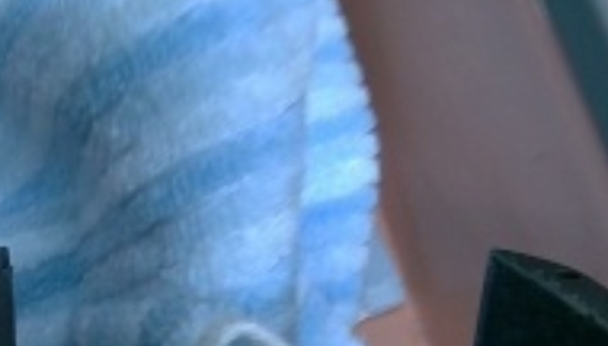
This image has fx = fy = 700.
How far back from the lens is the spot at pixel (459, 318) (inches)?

7.7 in

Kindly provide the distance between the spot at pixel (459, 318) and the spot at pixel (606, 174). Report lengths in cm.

6.5 cm

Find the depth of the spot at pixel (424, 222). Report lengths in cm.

20.0 cm

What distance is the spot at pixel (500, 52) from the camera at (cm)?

16.6 cm

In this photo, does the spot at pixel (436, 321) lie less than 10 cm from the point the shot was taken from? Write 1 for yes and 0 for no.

0

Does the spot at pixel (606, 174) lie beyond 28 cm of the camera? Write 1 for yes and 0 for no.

0

